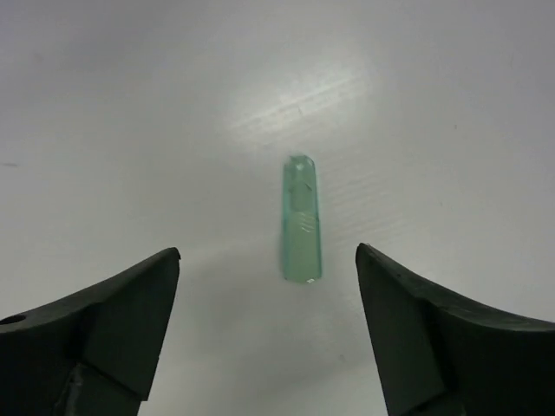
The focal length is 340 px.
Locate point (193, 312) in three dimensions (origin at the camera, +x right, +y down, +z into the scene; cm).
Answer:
(-6.2, 7.4, 24.7)

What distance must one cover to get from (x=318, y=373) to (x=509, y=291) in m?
0.146

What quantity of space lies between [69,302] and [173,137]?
169 mm

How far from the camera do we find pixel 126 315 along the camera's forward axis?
0.099 meters

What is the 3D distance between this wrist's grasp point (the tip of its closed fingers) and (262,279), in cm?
9.9

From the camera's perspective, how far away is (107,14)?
23.4cm

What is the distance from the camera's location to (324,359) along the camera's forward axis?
0.808ft

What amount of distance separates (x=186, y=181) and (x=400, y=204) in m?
0.150

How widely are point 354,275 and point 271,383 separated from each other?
0.100 metres

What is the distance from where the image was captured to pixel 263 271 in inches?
9.57

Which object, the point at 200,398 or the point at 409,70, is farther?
the point at 200,398

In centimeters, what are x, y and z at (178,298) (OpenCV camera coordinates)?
(-7.3, 6.4, 24.7)

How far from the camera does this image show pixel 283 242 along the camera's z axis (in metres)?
0.241

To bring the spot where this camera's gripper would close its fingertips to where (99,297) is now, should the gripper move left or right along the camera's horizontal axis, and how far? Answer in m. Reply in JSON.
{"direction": "left", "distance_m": 0.042}

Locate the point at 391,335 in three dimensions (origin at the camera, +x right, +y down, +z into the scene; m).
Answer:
(0.035, 0.039, 0.106)

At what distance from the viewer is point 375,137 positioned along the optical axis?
233 mm

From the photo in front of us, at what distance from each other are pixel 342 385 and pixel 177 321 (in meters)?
0.129

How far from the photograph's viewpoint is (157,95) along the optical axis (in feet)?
0.778

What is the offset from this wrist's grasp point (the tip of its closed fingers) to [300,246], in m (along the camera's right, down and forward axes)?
(0.020, 0.006, 0.090)

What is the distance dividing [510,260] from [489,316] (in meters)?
0.199

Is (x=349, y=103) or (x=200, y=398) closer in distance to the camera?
(x=349, y=103)

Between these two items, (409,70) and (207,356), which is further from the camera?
(207,356)

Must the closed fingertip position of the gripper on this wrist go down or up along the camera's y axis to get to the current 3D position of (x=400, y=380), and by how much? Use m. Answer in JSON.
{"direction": "down", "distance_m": 0.030}

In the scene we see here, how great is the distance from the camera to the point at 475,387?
0.062 m

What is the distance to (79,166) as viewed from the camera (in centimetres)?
24.3
